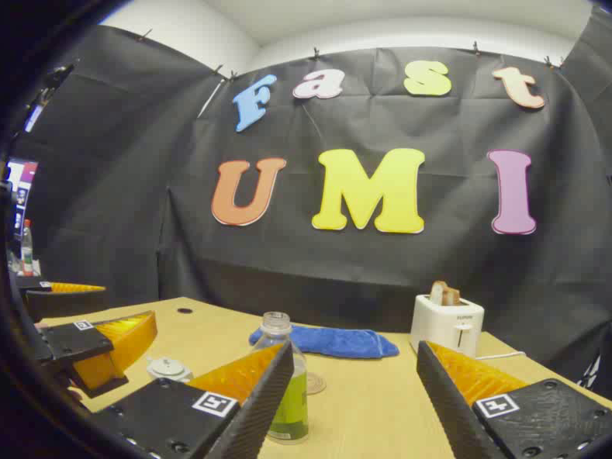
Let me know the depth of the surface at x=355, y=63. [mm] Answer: 942 mm, roughly.
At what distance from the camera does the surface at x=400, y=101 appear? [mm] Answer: About 793 mm from the camera.
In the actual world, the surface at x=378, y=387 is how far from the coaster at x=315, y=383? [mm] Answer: It comes to 117 mm.
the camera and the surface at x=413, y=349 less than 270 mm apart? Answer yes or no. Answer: no
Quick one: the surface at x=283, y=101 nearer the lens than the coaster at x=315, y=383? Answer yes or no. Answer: no
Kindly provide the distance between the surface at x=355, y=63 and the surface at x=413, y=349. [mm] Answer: 1348 mm
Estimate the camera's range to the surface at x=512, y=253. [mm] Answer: 516 mm or so.
